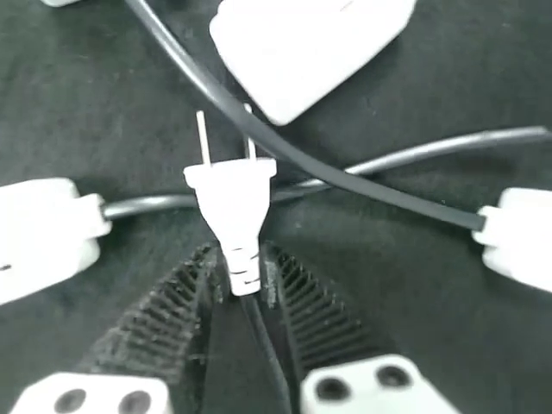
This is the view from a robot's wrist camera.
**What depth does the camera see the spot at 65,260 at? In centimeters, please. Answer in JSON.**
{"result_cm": 11.6}

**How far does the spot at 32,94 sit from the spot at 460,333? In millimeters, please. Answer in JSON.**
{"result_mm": 162}

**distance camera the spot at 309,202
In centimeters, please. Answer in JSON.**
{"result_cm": 13.0}

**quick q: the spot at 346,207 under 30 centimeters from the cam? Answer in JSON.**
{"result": true}

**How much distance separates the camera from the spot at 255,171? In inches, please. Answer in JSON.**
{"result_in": 4.4}

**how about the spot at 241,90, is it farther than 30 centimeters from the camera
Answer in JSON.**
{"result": false}

